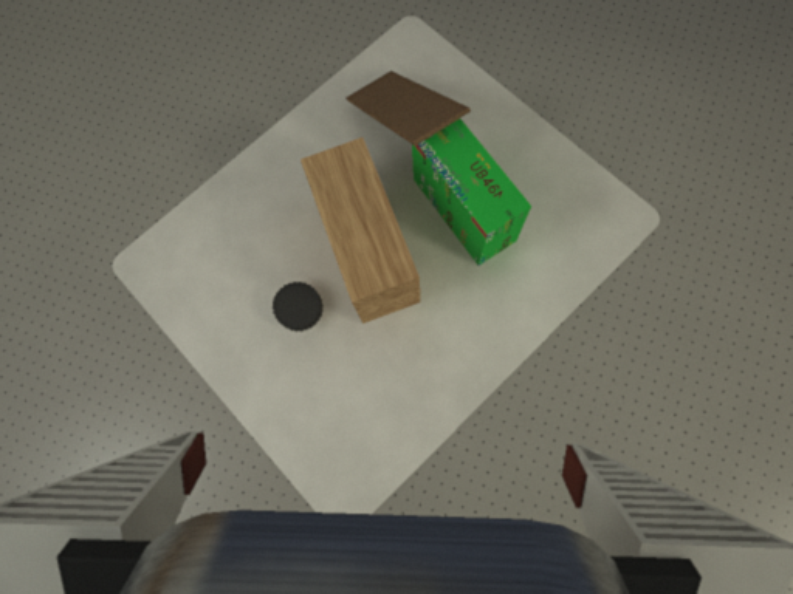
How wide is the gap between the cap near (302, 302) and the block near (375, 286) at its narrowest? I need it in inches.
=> 1.1
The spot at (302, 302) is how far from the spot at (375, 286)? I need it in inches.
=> 3.6
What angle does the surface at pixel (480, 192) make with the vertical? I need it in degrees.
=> 90
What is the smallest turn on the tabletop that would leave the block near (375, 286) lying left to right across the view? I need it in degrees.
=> 70
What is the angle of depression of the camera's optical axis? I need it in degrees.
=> 74
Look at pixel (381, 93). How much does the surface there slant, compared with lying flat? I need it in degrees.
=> 34
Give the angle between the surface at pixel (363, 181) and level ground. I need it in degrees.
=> 0
